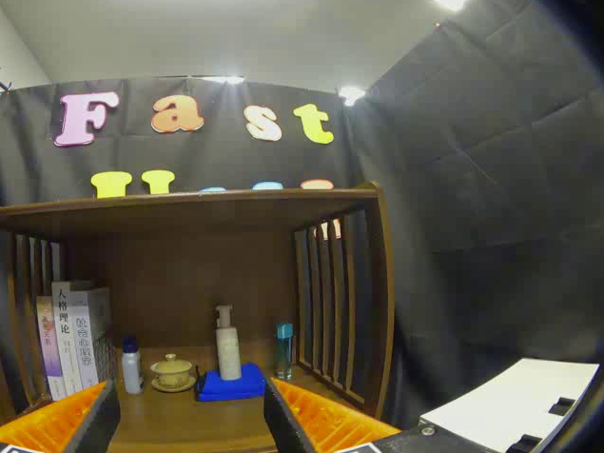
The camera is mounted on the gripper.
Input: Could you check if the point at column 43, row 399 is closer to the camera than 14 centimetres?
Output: no
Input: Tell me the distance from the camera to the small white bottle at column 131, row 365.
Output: approx. 44.2 centimetres
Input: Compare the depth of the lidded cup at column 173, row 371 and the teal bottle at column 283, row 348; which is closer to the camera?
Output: the lidded cup
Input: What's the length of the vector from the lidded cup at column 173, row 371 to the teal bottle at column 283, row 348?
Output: approx. 22.5 centimetres
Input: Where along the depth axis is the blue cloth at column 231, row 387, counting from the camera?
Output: approx. 48.6 centimetres
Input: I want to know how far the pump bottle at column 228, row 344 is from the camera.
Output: approx. 55.3 centimetres
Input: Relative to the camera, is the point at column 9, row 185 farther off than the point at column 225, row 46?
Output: no
